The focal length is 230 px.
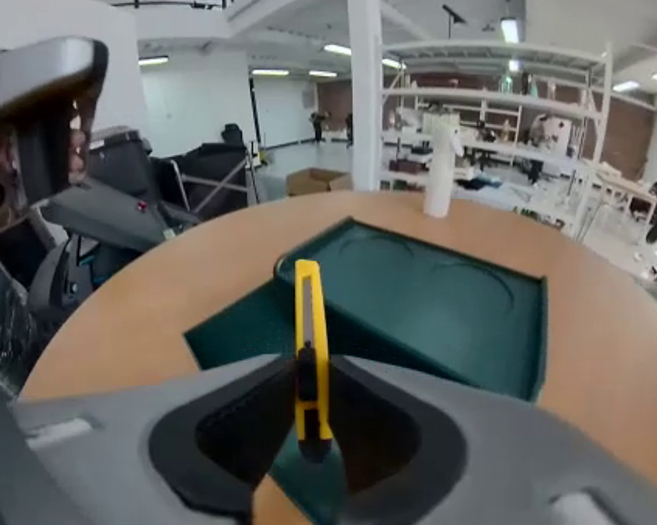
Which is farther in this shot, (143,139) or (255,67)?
(255,67)

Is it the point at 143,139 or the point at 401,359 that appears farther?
the point at 143,139

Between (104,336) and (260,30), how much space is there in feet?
14.68

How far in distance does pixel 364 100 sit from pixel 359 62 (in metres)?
0.36

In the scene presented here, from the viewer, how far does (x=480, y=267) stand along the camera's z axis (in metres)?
0.23

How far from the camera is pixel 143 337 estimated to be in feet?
0.81

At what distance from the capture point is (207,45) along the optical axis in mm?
2788

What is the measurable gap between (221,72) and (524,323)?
529.1 cm

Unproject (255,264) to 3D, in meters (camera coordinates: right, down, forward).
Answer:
(-0.121, 0.005, 0.378)

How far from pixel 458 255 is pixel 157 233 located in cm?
65.8

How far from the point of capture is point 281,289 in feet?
0.76

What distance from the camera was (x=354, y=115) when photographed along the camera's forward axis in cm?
207.2

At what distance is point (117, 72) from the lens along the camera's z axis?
967 millimetres

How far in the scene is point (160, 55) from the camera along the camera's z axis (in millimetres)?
2432

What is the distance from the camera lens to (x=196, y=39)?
2.18 metres

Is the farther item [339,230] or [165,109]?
[165,109]

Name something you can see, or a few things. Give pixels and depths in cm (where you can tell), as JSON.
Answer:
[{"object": "box", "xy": [444, 294], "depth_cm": 20.6}, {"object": "utility knife", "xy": [308, 320]}]

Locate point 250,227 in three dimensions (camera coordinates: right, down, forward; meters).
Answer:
(-0.171, -0.075, 0.494)
